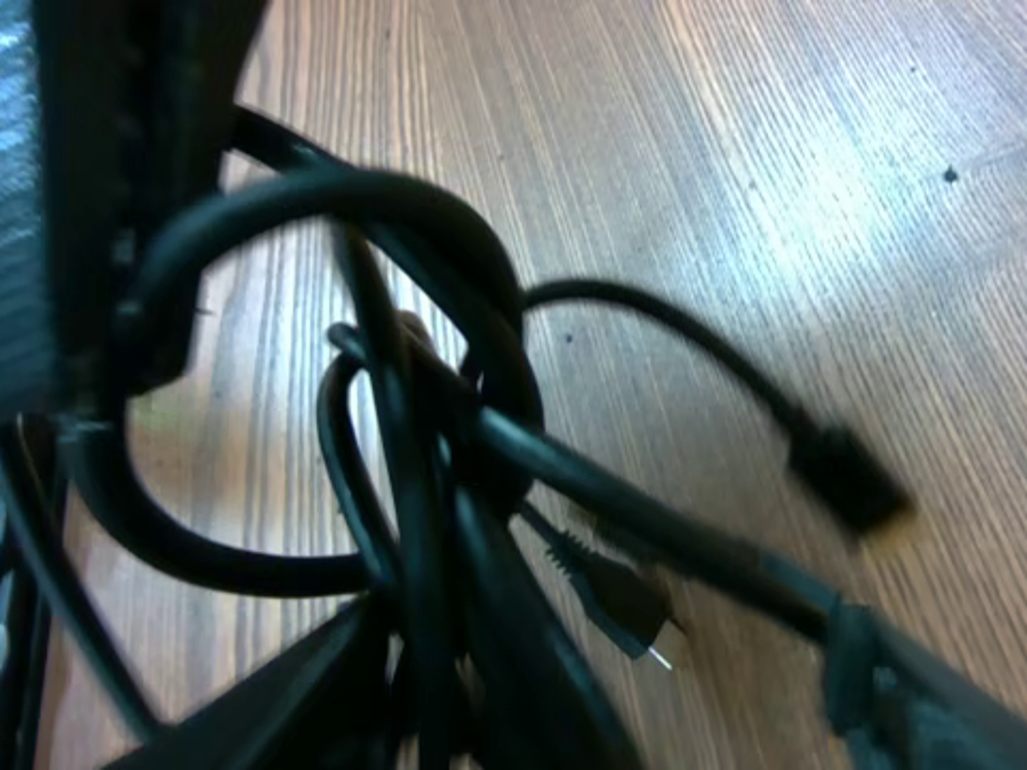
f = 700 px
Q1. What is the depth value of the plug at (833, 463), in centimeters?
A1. 22.1 centimeters

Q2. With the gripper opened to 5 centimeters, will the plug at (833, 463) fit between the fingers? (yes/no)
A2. Yes

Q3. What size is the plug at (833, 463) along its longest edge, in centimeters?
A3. 3.7 centimeters

